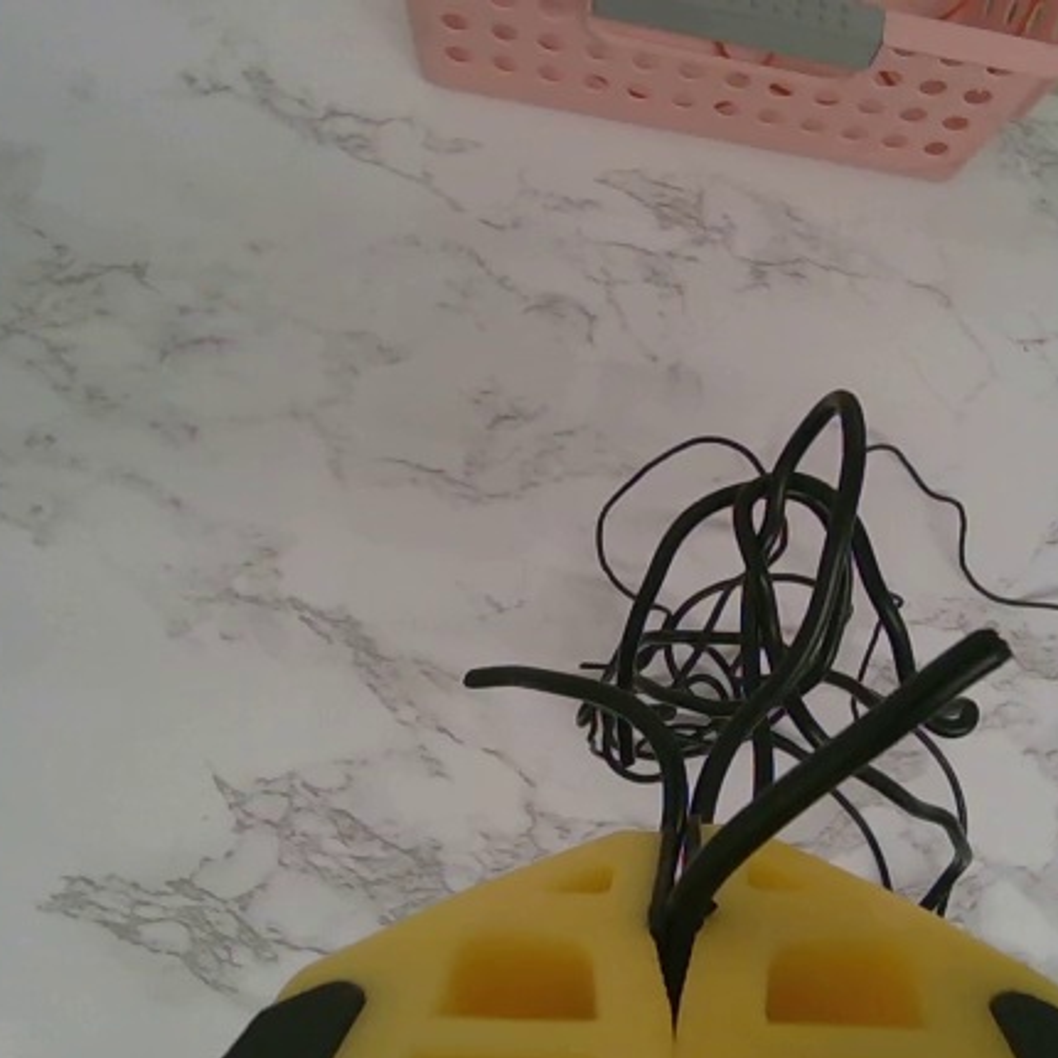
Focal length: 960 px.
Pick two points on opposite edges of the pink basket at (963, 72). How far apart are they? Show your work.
Actual span ≈ 18.8 cm
Edge pixels: (466, 89), (1046, 89)
Span in the image = 1046 − 466 = 580 px
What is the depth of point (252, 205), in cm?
31.1
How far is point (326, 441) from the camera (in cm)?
30.4
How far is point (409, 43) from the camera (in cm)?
32.8
